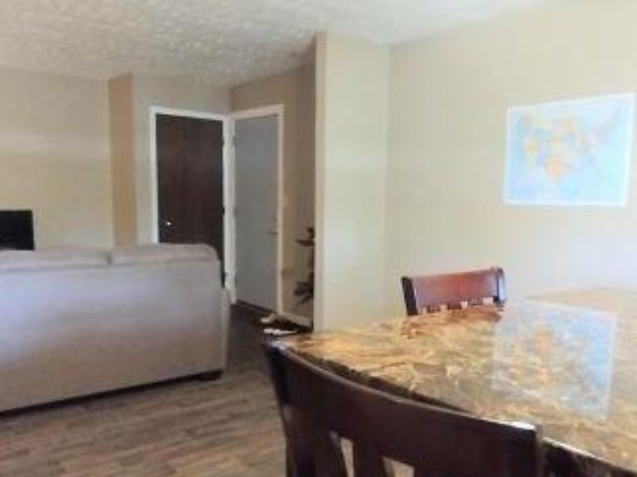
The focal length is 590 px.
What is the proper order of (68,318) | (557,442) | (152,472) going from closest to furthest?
(557,442)
(152,472)
(68,318)

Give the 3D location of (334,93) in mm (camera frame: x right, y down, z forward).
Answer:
(130, -1015, 4272)

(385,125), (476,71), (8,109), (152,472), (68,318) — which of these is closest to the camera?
(152,472)

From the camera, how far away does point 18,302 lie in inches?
119

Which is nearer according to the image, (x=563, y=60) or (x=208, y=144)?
(x=563, y=60)

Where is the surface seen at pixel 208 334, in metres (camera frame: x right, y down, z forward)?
(-0.66, 0.60, 3.64)

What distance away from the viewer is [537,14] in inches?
137

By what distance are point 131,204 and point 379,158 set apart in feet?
8.84

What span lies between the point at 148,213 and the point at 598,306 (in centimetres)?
485

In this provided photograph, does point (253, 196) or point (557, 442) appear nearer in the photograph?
point (557, 442)

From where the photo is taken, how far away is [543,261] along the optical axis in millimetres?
3452

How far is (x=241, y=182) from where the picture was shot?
627 cm

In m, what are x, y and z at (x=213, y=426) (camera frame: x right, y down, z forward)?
(-0.52, 0.97, 3.00)

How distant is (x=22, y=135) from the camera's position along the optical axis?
19.1 ft

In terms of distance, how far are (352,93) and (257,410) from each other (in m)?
2.37

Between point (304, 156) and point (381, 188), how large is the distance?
44.0 inches

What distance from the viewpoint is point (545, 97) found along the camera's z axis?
3419 mm

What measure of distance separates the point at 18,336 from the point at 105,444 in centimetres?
74

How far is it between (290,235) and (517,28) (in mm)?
2753

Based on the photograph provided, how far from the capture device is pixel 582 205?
10.7 ft

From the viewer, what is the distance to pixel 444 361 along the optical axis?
3.53 feet

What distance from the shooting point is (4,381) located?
3.04 metres

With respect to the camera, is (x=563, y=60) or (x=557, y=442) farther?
(x=563, y=60)
